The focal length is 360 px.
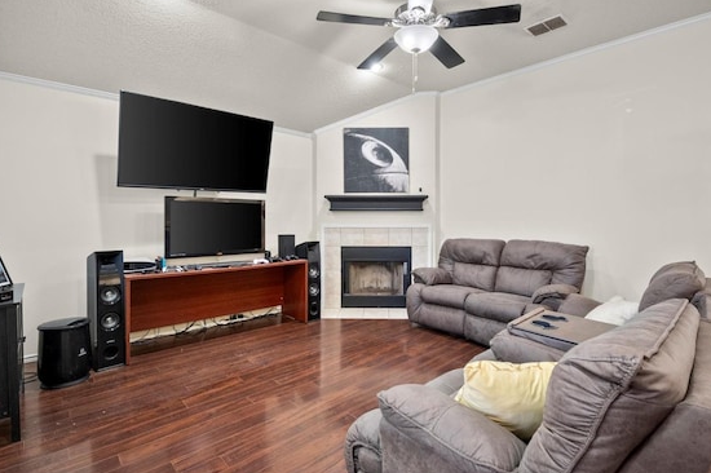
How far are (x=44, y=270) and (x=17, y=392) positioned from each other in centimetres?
151

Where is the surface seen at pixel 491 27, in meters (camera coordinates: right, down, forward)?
(1.25, -1.90, 3.13)

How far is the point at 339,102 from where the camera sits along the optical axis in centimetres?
449

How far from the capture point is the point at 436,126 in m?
4.72

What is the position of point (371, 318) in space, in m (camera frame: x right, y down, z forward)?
(0.22, 1.02, 4.46)

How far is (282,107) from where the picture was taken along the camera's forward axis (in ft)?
14.3

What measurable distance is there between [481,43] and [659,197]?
2206mm

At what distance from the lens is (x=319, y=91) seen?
13.7ft

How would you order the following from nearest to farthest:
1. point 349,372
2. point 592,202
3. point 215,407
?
point 215,407 < point 349,372 < point 592,202

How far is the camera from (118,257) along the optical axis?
10.3ft

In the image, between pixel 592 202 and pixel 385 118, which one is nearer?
pixel 592 202

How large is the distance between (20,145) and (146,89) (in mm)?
1108

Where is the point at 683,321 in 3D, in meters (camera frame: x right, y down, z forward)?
(0.99, 0.26, 1.03)

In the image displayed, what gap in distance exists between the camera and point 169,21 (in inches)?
112

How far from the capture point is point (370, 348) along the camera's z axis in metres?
3.47

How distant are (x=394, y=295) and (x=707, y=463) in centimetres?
418

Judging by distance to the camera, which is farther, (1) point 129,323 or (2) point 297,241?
(2) point 297,241

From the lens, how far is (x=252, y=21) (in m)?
2.93

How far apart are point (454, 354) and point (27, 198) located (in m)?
3.94

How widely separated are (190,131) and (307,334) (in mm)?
2365

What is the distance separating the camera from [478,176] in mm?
4408

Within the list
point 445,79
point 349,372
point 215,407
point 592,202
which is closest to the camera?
point 215,407

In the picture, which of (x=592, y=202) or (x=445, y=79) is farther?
(x=445, y=79)
